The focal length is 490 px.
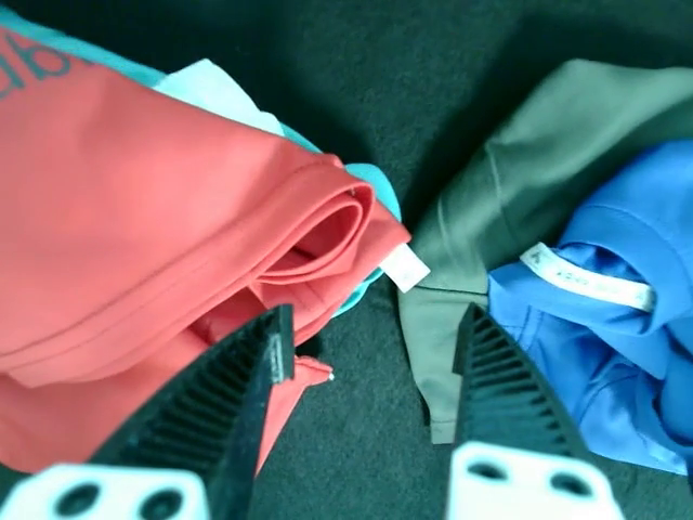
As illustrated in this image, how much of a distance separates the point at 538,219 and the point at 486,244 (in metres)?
0.025

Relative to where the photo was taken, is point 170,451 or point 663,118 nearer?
point 170,451

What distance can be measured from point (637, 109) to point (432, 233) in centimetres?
9.8

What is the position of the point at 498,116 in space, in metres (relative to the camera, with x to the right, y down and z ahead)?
(0.073, -0.061, 0.219)

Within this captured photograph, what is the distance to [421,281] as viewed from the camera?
0.228 m

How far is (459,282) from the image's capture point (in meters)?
0.226

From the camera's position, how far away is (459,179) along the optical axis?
0.736ft

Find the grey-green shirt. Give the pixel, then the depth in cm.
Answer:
(541, 152), 21.1 cm

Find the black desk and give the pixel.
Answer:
(356, 96)

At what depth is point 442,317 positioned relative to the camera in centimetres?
23.1

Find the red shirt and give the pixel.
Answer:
(141,205)

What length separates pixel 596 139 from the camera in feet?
0.683

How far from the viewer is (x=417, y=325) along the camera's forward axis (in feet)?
0.763

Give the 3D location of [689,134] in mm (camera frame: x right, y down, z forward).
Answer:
(150, -50, 209)

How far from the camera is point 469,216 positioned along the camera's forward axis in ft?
0.718

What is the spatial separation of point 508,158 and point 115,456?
0.618 ft

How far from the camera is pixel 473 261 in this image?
0.732 ft

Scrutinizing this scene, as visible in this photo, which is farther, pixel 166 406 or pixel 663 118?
pixel 663 118

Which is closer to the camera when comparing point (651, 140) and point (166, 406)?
point (166, 406)
